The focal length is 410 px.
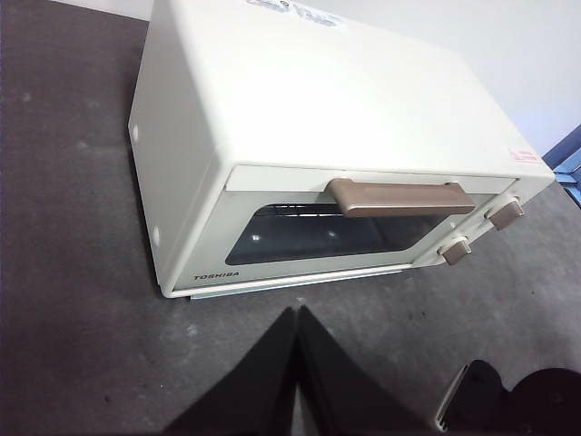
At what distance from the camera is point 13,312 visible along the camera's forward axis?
32.2 centimetres

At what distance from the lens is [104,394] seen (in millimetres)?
316

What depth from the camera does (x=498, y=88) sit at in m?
0.936

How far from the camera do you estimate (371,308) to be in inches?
19.15

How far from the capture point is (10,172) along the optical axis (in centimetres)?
39.2

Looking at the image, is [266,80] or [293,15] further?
[293,15]

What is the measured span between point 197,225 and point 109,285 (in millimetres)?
143

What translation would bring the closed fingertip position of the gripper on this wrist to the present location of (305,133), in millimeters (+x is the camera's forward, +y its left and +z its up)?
(153, -4, 86)

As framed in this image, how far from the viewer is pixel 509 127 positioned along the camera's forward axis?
44.1 centimetres

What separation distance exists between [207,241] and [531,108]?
1.024 meters

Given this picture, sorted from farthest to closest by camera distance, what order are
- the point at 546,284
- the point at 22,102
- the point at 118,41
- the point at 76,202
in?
the point at 546,284 → the point at 118,41 → the point at 22,102 → the point at 76,202

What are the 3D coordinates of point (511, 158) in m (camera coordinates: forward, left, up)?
(0.397, -0.205, 0.058)

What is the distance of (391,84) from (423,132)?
6.1cm

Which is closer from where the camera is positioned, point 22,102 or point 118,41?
point 22,102

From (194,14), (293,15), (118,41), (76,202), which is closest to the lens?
(194,14)

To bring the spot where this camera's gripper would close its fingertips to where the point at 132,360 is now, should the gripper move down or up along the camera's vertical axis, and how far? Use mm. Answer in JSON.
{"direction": "down", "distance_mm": 86}

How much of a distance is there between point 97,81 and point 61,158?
0.141 m

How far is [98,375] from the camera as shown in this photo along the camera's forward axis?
0.322 meters

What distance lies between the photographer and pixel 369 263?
461mm

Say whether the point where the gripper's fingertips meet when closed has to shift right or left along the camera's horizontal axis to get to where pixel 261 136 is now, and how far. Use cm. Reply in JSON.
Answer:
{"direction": "left", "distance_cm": 2.3}

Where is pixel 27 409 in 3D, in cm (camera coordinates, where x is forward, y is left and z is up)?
(29.0, 19.0, -13.4)

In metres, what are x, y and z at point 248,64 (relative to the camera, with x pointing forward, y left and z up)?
(0.296, 0.035, 0.111)

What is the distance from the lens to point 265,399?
0.077 meters

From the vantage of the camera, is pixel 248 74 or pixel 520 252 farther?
pixel 520 252

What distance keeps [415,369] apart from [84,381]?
1.080ft

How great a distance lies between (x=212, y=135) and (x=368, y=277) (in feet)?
1.070

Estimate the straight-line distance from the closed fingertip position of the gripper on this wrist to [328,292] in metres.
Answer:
0.356
